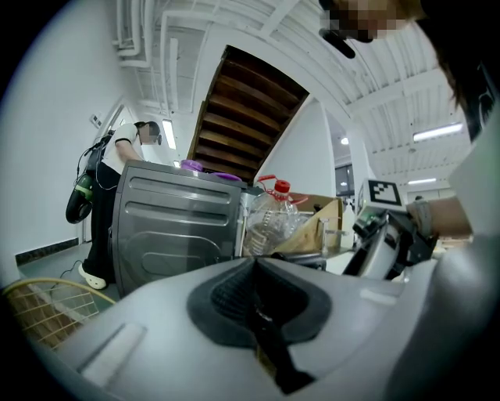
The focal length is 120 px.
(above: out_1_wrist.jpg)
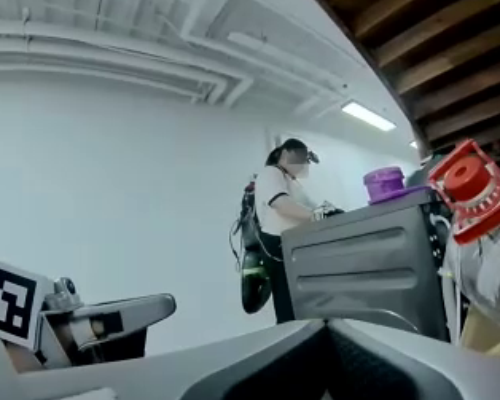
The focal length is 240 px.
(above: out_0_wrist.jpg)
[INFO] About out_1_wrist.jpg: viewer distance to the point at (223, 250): 0.471 m
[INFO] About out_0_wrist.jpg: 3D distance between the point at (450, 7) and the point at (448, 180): 1.618 m
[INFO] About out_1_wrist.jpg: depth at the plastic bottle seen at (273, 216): 0.466 m
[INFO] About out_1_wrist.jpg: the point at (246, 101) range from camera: 1.324 m
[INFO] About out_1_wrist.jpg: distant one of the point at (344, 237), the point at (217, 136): the point at (217, 136)
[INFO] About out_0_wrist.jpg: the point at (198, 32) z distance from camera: 1.570 m
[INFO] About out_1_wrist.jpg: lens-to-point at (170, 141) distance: 2.307 m
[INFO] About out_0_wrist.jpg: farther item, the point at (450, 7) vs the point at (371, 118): the point at (371, 118)
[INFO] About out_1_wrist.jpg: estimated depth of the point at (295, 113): 1.474 m
